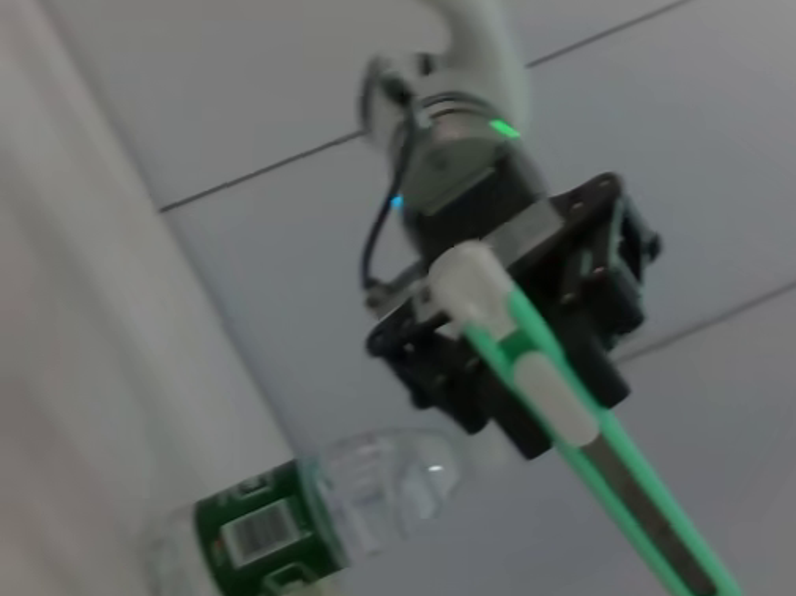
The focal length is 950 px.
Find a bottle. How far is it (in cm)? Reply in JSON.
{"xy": [292, 525], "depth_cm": 44.7}
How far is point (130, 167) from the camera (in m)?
0.83
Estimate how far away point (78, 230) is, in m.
0.59
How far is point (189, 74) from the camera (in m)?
0.83
